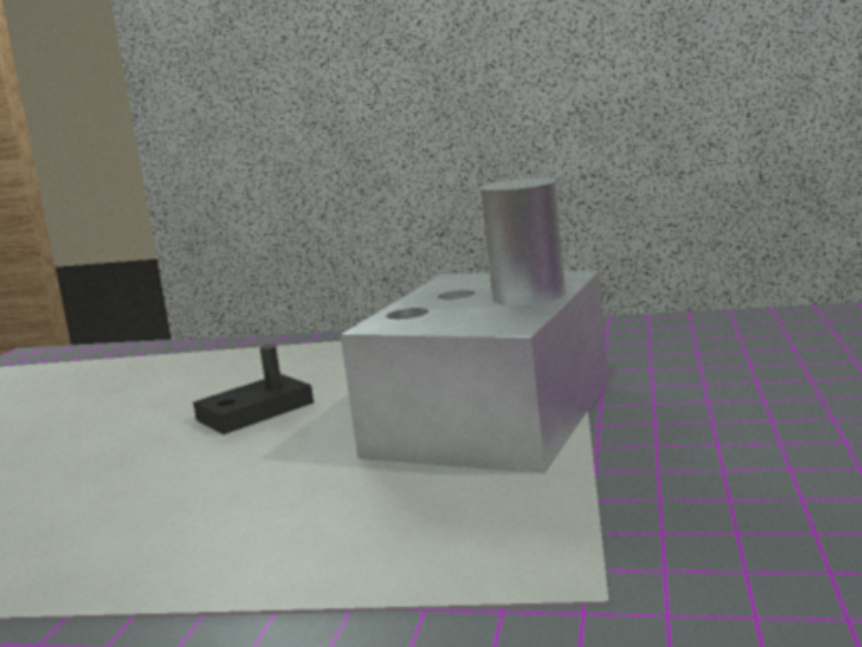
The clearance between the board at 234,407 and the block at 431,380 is 77 millimetres.
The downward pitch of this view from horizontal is 15°.
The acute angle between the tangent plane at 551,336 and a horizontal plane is 90°.
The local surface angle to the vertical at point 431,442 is 0°.
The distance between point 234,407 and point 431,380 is 166 millimetres.
